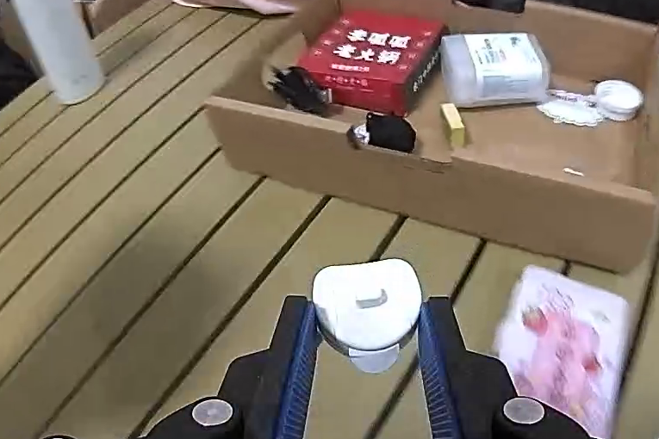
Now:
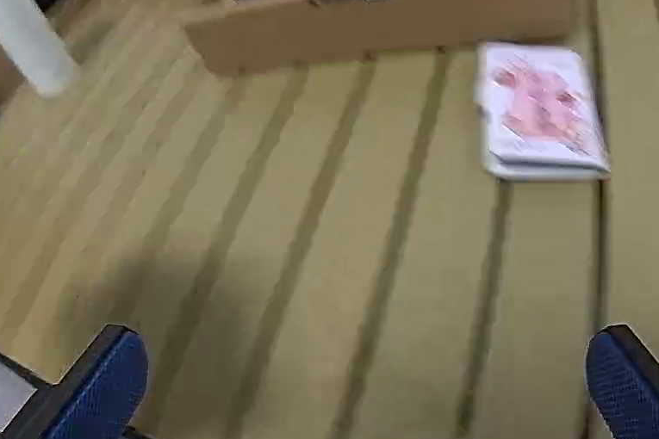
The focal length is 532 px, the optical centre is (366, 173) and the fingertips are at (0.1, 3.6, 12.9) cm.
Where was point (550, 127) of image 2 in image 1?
[560, 400]
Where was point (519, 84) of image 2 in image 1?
[547, 332]
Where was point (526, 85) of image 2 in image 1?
[555, 337]
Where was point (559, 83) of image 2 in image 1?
[592, 343]
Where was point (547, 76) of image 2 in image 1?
[583, 329]
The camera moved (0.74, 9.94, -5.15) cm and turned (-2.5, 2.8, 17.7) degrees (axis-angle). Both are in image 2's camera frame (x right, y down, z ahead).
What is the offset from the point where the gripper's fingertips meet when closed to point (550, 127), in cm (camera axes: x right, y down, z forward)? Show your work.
Same point in image 1: (560, 400)
Lens distortion: too large to triangulate
Depth by eye ≈ 30.5 cm
Right of the camera ≈ 11.1 cm
Down from the camera ≈ -2.8 cm
From the fingertips = (right, down, depth) − fingertips = (11.1, -2.8, 30.5) − (0.1, 3.6, 12.9) = (11.0, -6.4, 17.6) cm
Between the fingers? no
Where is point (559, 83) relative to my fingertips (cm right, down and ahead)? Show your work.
Same point in image 1: (592, 343)
Lens distortion: too large to triangulate
Depth by eye ≈ 32.8 cm
Right of the camera ≈ 12.6 cm
Down from the camera ≈ -5.9 cm
From the fingertips = (right, down, depth) − fingertips = (12.6, -5.9, 32.8) − (0.1, 3.6, 12.9) = (12.5, -9.5, 19.9) cm
Between the fingers? no
